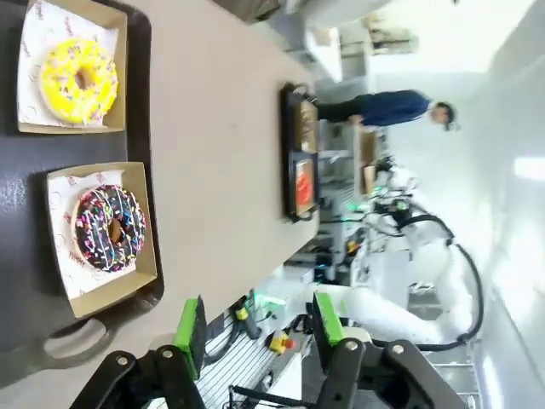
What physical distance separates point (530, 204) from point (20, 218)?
3.52 m

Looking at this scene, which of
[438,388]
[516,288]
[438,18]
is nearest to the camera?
[438,388]

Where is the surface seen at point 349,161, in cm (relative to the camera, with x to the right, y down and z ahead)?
(78.6, -46.9, 284.5)

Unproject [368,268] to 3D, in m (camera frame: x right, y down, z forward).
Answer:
(0.984, 0.563, 2.858)

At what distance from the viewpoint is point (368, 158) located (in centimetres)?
264.3

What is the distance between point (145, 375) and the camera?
0.09 m

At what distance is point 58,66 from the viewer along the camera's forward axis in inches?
8.65

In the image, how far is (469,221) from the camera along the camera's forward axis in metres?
3.76

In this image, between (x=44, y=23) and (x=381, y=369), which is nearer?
(x=381, y=369)

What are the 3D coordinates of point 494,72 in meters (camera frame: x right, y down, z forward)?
(2.922, -1.772, 2.914)

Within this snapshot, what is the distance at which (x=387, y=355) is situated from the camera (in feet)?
0.29

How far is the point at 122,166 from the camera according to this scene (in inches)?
13.32

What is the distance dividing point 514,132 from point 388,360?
3.79 m

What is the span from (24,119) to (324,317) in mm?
298

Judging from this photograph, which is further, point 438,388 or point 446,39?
point 446,39

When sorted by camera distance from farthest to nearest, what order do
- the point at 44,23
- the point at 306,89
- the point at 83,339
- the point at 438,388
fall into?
the point at 306,89 → the point at 83,339 → the point at 44,23 → the point at 438,388

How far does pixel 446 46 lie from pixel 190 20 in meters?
4.49

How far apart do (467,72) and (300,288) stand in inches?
164.37

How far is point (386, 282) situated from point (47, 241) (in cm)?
272.7

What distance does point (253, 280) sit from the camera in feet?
2.31

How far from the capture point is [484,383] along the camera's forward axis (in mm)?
2698

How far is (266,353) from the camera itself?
113.7 centimetres

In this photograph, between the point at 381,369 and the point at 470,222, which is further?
the point at 470,222
